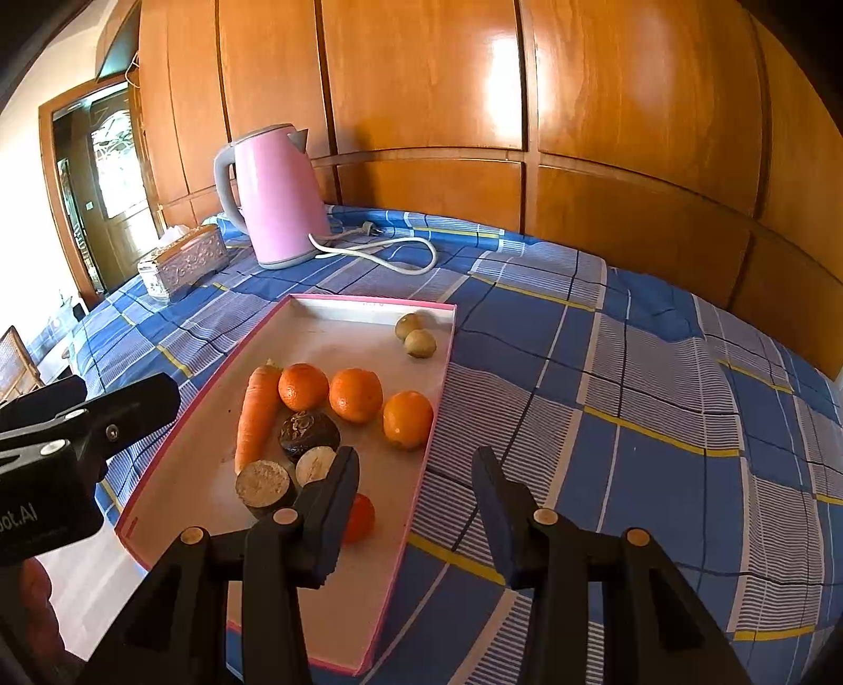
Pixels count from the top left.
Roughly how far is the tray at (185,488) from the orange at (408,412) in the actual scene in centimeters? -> About 18.2 cm
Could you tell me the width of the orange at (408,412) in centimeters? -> About 3.2 cm
